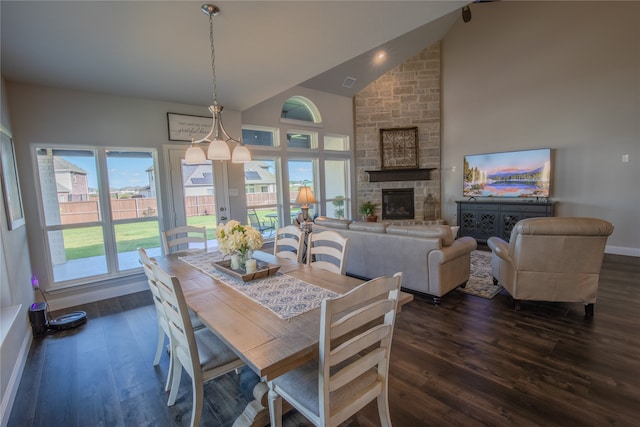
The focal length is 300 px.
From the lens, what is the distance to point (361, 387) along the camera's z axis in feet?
4.58

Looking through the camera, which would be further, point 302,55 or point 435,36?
point 435,36

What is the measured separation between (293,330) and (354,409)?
449 mm

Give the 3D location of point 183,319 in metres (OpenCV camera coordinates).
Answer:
(-0.66, 0.51, 1.45)

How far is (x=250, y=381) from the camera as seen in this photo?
2.14 metres

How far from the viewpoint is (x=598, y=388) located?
1915 millimetres

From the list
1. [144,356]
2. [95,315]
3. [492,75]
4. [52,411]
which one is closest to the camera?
[52,411]

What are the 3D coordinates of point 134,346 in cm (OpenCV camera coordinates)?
(-164, 118, 265)

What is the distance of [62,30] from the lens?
2.26m

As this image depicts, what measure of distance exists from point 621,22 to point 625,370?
5.39 metres

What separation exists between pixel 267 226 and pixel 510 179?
15.5 feet

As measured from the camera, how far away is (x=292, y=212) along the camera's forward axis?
5.91 m

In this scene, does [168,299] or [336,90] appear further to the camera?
[336,90]

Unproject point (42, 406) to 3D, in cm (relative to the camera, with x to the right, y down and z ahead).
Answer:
(-181, 126, 195)

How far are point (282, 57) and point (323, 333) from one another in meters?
2.71

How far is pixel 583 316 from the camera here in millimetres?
2865

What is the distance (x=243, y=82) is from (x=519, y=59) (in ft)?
17.4

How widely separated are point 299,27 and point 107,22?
142 cm

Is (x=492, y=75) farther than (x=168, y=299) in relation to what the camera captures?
Yes

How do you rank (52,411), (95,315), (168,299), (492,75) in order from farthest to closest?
(492,75)
(95,315)
(52,411)
(168,299)

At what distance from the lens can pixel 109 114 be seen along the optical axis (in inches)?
146

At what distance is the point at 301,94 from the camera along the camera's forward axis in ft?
19.1

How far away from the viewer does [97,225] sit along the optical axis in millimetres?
3801
